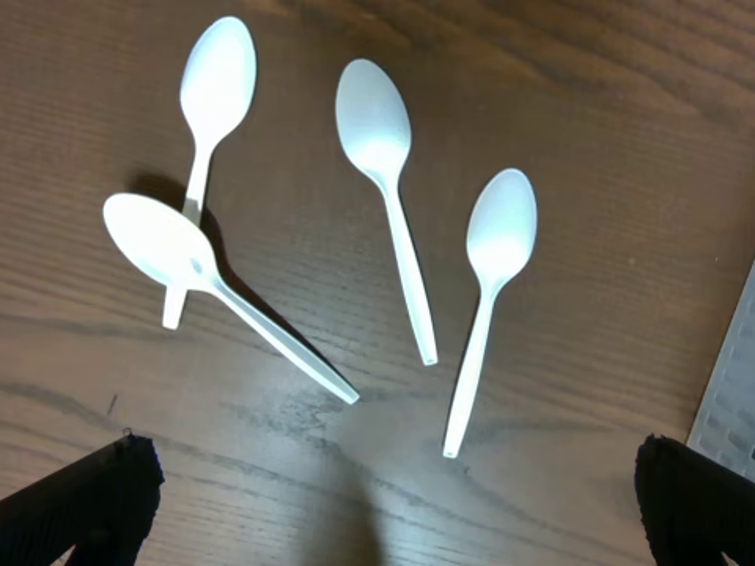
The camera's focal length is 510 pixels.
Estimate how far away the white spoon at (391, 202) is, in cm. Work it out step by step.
True size ≈ 16.9 cm
Opposite edges: (356, 59), (432, 363)
Apparent size = √((432 - 356)² + (363 - 59)²) = 313 px
Depth = focal length · true size / apparent size = 510 · 16.9 / 313 = 27.5 cm
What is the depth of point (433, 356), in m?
0.291
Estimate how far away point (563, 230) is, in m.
0.282
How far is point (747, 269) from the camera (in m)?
0.287
